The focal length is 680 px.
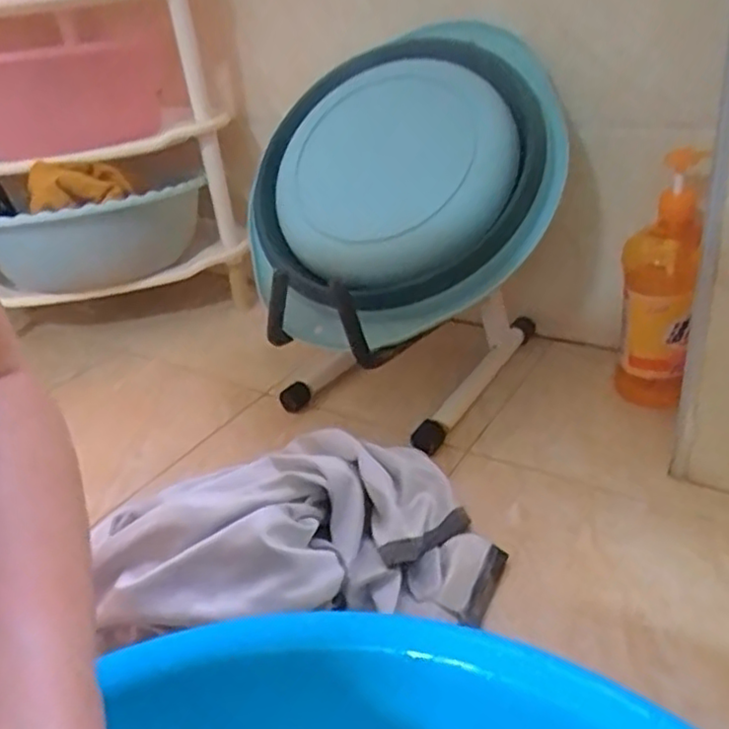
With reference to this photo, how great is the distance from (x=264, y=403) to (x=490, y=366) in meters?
0.30

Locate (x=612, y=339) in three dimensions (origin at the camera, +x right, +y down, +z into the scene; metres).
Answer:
(0.315, -0.031, 0.865)

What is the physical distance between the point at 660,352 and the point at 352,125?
0.46 m

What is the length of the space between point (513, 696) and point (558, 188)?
0.51 m

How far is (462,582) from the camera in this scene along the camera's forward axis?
57.1cm

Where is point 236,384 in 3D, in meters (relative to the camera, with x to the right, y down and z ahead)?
(-0.176, 0.027, 0.941)

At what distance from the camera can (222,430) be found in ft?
2.82

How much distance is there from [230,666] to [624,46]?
644 millimetres

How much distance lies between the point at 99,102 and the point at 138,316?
34.6 centimetres

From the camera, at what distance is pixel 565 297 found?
92.9 centimetres

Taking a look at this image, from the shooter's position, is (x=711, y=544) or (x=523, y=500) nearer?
(x=711, y=544)

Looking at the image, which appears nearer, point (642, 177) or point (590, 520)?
point (590, 520)

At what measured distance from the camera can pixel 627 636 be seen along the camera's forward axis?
52.1cm

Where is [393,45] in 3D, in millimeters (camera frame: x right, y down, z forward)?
(37, -413, 881)

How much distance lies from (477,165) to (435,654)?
54.7 cm

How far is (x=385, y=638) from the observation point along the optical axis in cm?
35.8

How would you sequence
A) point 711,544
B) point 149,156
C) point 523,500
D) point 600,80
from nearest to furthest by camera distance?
point 711,544, point 523,500, point 600,80, point 149,156

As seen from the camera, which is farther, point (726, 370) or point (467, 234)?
point (467, 234)

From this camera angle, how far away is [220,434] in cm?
85.3

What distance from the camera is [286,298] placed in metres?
0.75

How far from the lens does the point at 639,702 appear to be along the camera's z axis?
0.998 ft

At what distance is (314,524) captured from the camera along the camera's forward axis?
0.58 metres

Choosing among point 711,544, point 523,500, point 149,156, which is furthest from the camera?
point 149,156
